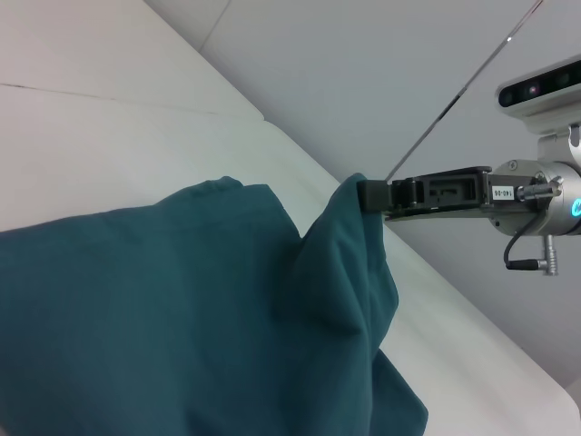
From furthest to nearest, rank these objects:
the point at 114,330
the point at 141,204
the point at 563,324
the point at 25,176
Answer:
the point at 563,324 → the point at 141,204 → the point at 25,176 → the point at 114,330

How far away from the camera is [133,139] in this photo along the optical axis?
0.513 meters

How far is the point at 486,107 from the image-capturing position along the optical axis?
759 mm

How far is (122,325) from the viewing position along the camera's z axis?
28.2 cm

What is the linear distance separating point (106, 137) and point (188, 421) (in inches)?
11.48

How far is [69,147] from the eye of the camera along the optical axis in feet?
1.418

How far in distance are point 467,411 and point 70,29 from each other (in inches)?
22.75

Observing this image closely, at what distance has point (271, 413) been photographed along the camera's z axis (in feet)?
1.009

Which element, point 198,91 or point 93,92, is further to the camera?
point 198,91

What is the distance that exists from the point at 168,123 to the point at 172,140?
3.9 cm

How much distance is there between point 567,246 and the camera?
0.729 m

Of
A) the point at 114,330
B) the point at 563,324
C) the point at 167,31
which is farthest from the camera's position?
the point at 167,31

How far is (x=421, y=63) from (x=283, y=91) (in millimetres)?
220

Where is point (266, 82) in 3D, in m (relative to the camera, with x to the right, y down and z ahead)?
(-0.029, -0.226, 0.900)

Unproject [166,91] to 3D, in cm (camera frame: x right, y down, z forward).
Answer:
(-14.2, -15.7, 67.2)

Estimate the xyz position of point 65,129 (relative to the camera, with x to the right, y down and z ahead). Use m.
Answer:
(-0.176, -0.074, 0.450)

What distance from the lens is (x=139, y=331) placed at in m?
0.288

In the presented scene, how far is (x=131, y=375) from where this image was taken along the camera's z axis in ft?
0.873

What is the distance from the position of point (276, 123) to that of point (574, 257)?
47.4cm

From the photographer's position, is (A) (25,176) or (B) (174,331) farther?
(A) (25,176)

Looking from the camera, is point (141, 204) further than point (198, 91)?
No

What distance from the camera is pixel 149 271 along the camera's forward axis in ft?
1.059

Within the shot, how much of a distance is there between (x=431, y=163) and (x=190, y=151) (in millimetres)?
384
